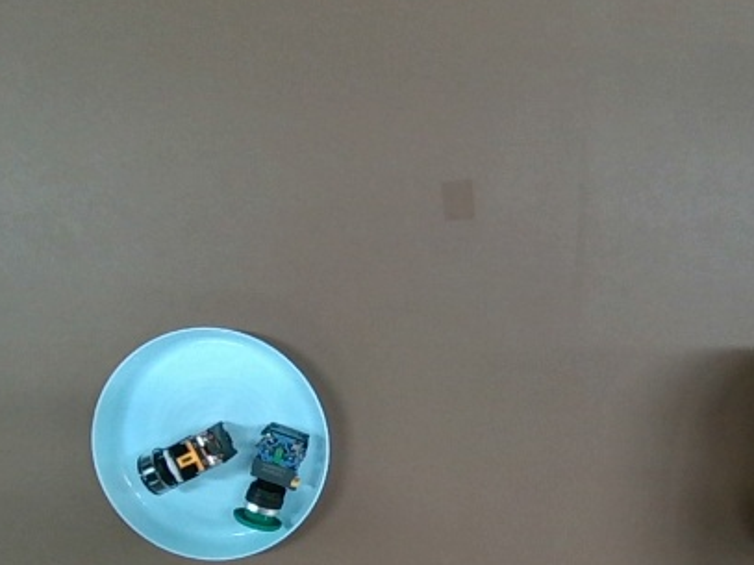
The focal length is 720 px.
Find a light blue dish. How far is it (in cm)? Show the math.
Pixel: (199, 376)
Endpoints: (125, 359), (296, 529)
Apparent size = sqrt((296 - 125)**2 + (529 - 359)**2) = 241 px
True size ~ 18.7 cm
Distance from the camera = focal length * true size / apparent size = 720 * 18.7 / 241 = 55.9 cm
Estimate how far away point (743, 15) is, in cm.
53.2
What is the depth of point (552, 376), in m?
0.57
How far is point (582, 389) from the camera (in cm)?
56.8
